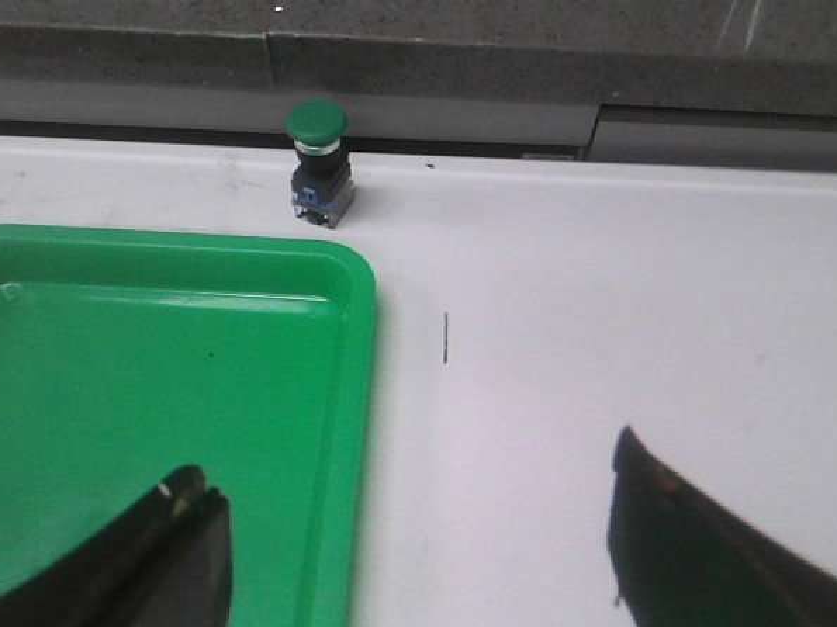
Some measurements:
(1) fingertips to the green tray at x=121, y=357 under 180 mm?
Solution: No
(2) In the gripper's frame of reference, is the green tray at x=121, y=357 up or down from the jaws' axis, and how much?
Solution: 89 mm down
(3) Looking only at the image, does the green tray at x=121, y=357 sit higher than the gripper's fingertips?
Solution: Yes
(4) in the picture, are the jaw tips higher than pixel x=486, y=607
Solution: Yes
